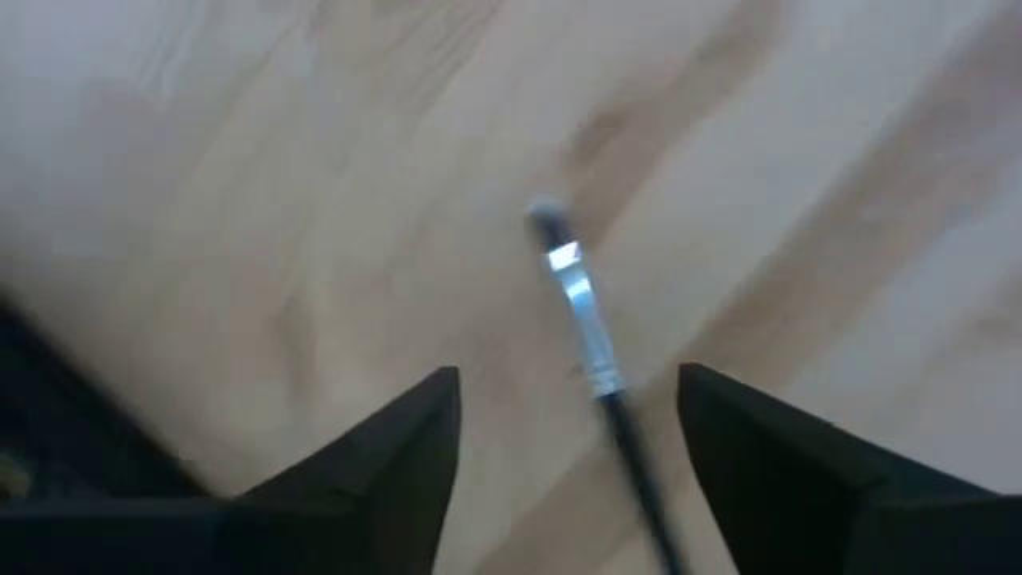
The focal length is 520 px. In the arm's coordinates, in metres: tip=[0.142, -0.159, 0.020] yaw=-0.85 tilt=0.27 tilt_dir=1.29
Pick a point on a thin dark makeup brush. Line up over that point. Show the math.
Thin dark makeup brush: pixel (583, 312)
Spot straight below the gripper: (570, 348)
Error right in the picture ≈ 0.003 m
Error up in the picture ≈ 0.009 m
Picture right, in the arm's axes = (cos(yaw), sin(yaw)) = (cos(-0.85), sin(-0.85)) = (0.660, -0.751)
Picture up, in the arm's axes = (-sin(yaw), cos(yaw)) = (0.751, 0.660)
Move = error right × picture right + error up × picture up = 0.003 × (0.660, -0.751) + 0.009 × (0.751, 0.660) = (0.009, 0.004) m
Target = tip + move = (0.142, -0.159) + (0.009, 0.004) = (0.151, -0.155) m
Length of the move = √(0.009² + 0.004²) = 0.010 m
Already lined up (within 0.02 m)? 0.010 < 0.02, so yes
